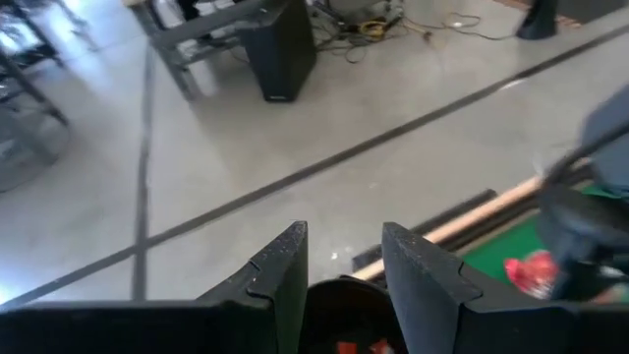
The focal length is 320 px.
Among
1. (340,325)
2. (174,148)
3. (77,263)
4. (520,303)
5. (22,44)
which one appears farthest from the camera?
(22,44)

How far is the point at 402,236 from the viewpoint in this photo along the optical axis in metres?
0.09

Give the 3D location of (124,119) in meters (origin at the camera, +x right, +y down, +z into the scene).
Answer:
(-1.648, -0.517, 2.696)

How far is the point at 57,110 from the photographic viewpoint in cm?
282.2

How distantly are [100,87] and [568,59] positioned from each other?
13.355 ft

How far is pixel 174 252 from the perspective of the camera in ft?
5.30

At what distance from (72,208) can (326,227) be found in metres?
1.73

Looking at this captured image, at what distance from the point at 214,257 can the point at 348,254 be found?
2.140 ft

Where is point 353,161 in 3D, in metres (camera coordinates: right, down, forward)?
(0.200, -0.101, 1.767)

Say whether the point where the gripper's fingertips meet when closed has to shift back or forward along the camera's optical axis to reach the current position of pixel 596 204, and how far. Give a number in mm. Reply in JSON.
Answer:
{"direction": "forward", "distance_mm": 95}

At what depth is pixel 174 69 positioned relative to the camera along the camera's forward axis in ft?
8.21

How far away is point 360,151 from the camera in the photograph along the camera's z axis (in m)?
1.81

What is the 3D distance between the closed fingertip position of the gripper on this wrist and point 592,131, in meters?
0.19

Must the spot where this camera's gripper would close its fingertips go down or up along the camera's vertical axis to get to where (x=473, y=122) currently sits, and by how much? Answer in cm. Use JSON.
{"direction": "up", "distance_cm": 34.1}

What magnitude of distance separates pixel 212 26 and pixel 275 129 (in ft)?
2.80

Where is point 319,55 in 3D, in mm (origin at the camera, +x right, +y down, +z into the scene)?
(22, -1048, 2677)

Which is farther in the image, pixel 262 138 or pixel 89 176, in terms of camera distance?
pixel 89 176

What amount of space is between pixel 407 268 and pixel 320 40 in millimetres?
2921

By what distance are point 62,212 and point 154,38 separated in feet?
4.46

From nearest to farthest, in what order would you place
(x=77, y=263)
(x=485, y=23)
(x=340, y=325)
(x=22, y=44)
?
(x=340, y=325)
(x=77, y=263)
(x=485, y=23)
(x=22, y=44)

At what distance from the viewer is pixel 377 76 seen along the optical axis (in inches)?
90.28

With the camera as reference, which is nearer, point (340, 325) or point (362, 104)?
point (340, 325)

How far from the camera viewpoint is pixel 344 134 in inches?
76.53

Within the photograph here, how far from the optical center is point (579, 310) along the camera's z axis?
36 millimetres

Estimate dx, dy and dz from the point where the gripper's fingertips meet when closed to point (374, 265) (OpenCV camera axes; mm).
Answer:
(70, 99, 333)

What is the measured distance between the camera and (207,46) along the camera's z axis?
2.61 metres
